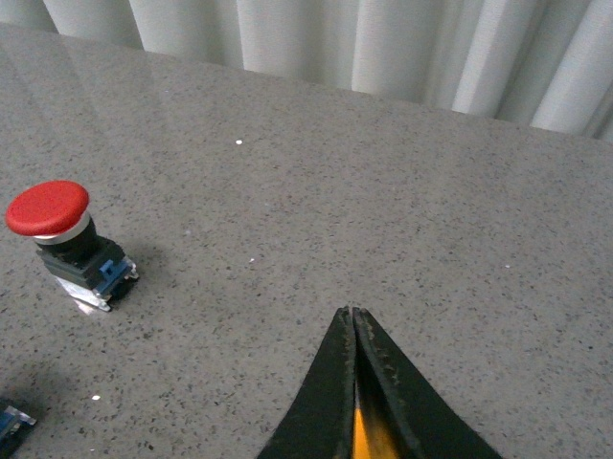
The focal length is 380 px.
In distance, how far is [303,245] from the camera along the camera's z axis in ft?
0.90

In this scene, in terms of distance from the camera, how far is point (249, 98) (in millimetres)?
418

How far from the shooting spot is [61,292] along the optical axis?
246mm

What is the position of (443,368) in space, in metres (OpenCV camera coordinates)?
(0.076, 0.075, 0.212)

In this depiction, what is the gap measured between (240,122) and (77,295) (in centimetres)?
22.6

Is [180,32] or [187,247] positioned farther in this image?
[180,32]

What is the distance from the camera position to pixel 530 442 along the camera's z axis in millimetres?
186

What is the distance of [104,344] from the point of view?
22.2cm

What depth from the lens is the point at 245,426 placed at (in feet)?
0.63

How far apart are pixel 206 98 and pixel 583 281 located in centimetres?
38.5

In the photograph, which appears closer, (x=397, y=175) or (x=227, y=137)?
(x=397, y=175)

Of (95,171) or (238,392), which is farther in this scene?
(95,171)

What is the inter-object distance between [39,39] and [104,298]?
51.0 centimetres

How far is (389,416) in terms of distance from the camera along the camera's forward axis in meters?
0.07

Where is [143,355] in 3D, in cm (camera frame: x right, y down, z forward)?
(-9.4, 7.0, 21.8)

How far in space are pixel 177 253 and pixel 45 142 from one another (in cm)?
21.2

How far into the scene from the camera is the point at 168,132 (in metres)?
0.38
